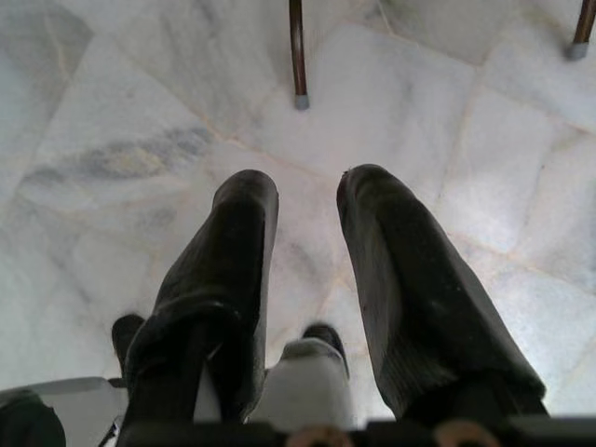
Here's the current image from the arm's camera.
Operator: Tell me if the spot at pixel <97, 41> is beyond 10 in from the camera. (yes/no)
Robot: Yes
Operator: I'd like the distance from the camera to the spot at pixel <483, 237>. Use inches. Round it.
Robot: 24 in
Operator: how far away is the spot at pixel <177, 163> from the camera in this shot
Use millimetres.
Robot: 672 mm
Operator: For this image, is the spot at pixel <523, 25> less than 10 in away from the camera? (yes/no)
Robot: No
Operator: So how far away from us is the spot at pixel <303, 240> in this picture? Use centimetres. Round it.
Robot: 64 cm
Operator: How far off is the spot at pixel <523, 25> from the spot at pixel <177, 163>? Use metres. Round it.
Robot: 0.64 m
